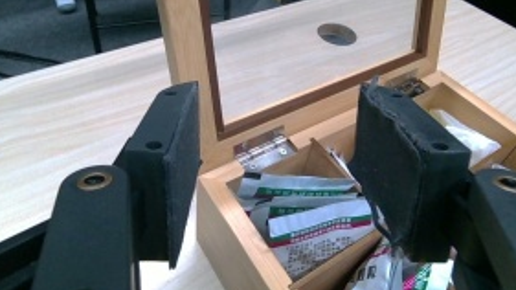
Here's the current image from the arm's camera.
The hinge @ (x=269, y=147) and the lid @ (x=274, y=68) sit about 5.0 cm from each other.
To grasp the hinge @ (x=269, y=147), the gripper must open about 1.9 cm.
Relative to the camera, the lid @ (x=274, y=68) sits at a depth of 25.2 cm.
